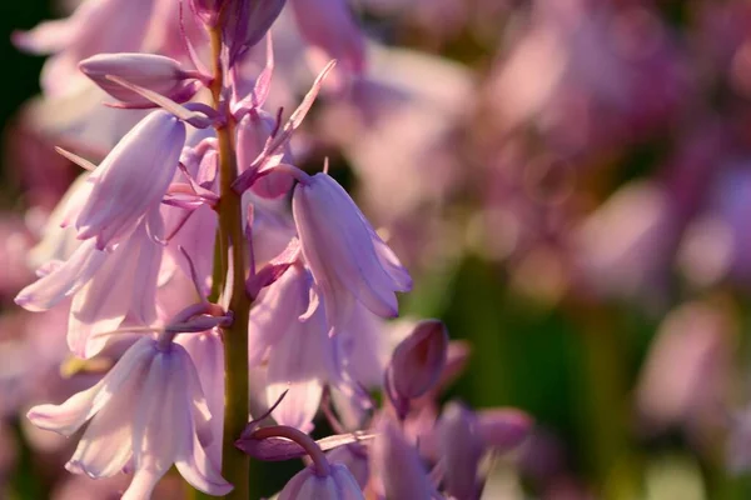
Operator: how long is the bell-shaped flower at 293,349
Answer in cm. No need to be exact. Leave out the unit.
Robot: 2
Operator: How far do you reckon the curved petal at 63,279 is from the green stem at 237,294? Answer in cm. No need to be exact. Leave out the unit.
Robot: 2
Operator: What's the z-distance of the pink flower bell at 344,251 from the camera? Answer in cm. No need to be exact. Leave out the unit.
Robot: 22
